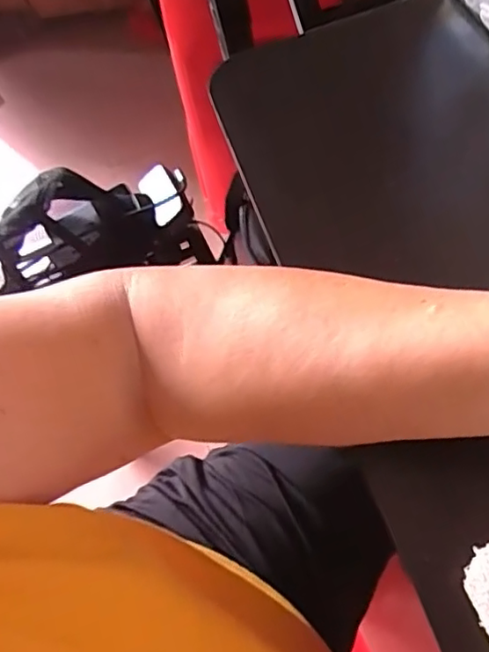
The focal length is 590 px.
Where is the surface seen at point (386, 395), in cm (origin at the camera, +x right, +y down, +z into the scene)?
(6.0, 2.9, 24.1)

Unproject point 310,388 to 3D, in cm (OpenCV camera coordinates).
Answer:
(2.9, 2.7, 25.1)

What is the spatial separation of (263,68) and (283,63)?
0.01 m

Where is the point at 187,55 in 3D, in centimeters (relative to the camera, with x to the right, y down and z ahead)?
(-8.6, -44.4, 100.0)

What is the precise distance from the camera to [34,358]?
0.27m

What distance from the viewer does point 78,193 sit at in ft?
2.85

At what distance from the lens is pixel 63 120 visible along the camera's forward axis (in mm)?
1583

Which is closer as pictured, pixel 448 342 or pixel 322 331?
pixel 448 342

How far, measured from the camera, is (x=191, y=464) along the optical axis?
49.7 centimetres

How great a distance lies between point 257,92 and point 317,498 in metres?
0.31

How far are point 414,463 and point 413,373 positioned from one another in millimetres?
237

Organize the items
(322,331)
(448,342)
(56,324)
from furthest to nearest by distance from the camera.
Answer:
(56,324), (322,331), (448,342)

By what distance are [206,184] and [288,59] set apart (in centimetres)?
80.1

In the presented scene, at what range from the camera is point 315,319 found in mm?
255

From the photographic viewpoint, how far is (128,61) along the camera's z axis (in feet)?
4.97

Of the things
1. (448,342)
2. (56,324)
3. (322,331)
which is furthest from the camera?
(56,324)

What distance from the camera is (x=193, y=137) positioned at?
1.15 meters

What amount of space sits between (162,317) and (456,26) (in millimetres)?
306

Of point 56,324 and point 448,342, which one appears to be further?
point 56,324

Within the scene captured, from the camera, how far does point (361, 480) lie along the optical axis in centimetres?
45.4

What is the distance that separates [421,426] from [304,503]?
22.2cm

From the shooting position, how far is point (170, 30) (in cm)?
95.4
